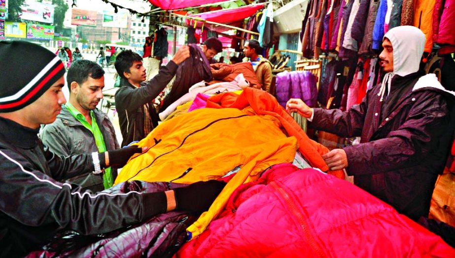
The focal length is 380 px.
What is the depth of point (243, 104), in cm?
168.0
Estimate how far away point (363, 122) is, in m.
2.06
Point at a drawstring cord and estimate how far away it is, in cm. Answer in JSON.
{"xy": [385, 84], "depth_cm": 193.5}
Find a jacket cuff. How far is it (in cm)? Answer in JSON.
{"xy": [349, 158], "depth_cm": 165.0}
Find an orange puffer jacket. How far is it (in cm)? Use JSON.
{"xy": [284, 118], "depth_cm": 162.6}
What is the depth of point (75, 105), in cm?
185.3
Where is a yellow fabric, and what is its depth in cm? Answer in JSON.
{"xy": [211, 152], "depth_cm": 139.8}
